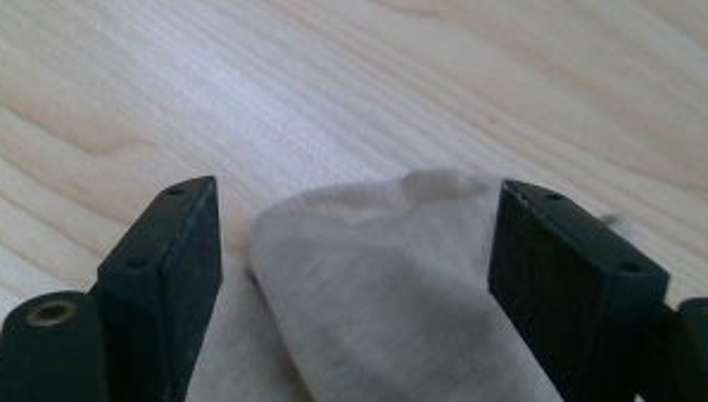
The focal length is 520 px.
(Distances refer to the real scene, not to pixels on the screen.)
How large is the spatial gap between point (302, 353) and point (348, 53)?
0.326 feet

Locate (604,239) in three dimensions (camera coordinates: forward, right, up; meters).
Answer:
(0.082, 0.038, -0.006)

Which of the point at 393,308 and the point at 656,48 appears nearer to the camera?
the point at 393,308

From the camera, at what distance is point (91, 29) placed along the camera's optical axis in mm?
159

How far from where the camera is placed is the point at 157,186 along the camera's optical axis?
0.488 ft

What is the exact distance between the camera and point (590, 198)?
18.0 cm

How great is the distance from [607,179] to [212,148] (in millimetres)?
133

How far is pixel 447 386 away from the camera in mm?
132

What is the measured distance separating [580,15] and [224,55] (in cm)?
13.5

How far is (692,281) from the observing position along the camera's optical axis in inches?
7.07

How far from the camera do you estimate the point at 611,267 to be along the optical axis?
0.07 metres

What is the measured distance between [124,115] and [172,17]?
0.04 meters

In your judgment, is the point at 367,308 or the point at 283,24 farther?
the point at 283,24

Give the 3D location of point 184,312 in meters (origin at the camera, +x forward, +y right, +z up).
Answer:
(0.077, -0.026, -0.017)

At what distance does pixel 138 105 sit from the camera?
0.508 ft

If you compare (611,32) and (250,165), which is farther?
(611,32)

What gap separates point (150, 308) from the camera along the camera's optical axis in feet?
0.22

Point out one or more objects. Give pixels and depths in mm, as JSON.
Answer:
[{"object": "wooden table", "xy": [169, 32], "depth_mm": 164}, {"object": "crumpled off-white cloth", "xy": [383, 308], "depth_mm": 134}]
